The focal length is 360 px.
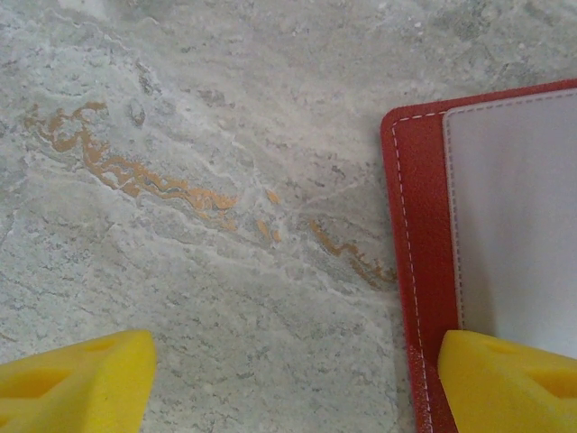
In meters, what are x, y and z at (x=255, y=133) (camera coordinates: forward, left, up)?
(0.099, 0.010, 0.024)

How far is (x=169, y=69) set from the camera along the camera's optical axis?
102 mm

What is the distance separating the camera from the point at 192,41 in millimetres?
100

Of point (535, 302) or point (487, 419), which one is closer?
point (487, 419)

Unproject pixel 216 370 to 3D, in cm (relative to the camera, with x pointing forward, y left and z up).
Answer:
(10.4, 2.3, -4.5)

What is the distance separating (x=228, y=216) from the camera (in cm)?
10.1

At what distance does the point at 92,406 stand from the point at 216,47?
0.092 metres

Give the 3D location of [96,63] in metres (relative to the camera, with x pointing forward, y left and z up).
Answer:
(0.104, 0.059, 0.046)

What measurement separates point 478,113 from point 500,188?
2.1 cm

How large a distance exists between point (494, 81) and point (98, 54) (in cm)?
11.2

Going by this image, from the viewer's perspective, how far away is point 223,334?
10.3 centimetres

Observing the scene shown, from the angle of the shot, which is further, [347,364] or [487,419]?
[347,364]

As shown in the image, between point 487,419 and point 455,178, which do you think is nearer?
point 487,419

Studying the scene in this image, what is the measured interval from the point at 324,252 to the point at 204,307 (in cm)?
3.9

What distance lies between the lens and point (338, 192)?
97 mm

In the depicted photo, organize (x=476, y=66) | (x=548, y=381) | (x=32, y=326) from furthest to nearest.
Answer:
(x=32, y=326) → (x=476, y=66) → (x=548, y=381)

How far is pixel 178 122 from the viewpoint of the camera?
0.102 metres

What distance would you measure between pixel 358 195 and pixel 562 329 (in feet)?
0.208

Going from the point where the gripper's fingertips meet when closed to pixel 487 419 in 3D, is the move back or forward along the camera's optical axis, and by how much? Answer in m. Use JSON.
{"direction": "back", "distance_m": 0.022}

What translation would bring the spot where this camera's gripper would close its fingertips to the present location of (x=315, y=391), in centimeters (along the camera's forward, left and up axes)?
(0.8, -0.5, -1.5)

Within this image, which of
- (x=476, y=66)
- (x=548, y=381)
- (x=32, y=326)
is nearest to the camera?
(x=548, y=381)

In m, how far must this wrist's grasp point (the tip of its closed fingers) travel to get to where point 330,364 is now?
0.013

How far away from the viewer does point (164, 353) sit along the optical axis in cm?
10.6

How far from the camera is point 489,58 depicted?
91 millimetres

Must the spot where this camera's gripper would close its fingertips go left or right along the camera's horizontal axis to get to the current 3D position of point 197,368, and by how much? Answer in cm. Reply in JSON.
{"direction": "left", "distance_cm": 3.0}

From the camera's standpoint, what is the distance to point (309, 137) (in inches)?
3.84

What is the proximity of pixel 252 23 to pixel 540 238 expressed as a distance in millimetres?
97
